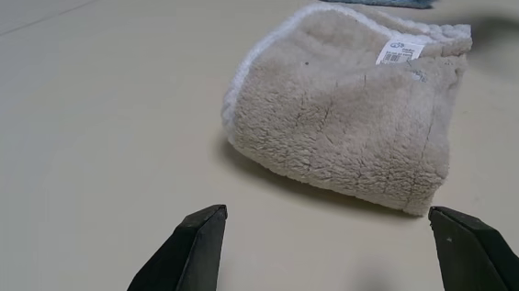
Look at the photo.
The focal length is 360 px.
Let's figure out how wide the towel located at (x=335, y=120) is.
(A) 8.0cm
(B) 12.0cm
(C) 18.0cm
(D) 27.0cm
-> B
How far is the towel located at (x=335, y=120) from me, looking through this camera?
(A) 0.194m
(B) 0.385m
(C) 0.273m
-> A
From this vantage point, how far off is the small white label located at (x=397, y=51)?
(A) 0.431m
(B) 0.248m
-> B
